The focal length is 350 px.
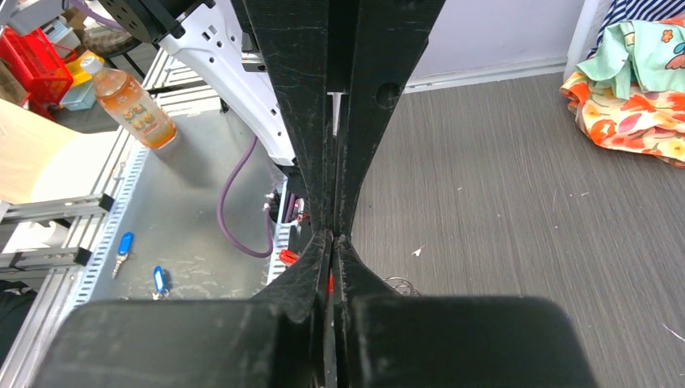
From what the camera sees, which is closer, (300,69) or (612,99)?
(300,69)

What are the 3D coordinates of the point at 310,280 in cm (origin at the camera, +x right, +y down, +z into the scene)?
(-0.7, 2.2, 9.3)

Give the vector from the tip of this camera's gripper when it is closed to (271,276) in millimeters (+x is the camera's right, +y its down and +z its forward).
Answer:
(-101, 102, 390)

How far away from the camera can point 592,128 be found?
0.489m

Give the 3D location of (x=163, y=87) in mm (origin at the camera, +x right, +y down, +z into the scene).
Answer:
(-441, -279, 876)

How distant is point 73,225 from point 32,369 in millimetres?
270

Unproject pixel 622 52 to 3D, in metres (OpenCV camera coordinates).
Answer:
(0.386, -0.198, 0.469)

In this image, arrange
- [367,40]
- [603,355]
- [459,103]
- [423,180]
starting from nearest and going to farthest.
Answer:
1. [367,40]
2. [603,355]
3. [423,180]
4. [459,103]

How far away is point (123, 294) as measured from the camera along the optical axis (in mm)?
591

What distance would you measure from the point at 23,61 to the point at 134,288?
274.3 cm

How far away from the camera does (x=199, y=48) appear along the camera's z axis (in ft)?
1.145

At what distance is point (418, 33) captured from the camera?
3.74 inches

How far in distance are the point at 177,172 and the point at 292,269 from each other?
27.06 inches

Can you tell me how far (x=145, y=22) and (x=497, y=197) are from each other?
19.08 inches

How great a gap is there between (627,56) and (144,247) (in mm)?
809

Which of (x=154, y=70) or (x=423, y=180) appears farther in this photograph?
(x=154, y=70)

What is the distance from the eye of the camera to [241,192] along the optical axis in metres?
0.642

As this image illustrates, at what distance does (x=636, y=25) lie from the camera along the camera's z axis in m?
0.477

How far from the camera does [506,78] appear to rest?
24.81 inches

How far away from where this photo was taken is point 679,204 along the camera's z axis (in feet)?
1.468

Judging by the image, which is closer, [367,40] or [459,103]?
[367,40]

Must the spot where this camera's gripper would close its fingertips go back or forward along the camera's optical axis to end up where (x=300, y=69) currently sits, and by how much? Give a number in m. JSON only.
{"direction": "back", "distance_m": 0.046}

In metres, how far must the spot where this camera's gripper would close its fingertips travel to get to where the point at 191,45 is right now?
0.296

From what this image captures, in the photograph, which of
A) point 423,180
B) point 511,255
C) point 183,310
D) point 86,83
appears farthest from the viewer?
point 86,83

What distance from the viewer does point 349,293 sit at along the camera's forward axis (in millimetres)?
83

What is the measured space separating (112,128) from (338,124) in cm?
263.6

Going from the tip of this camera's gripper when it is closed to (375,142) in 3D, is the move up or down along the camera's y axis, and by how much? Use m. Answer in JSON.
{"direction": "up", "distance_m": 0.038}
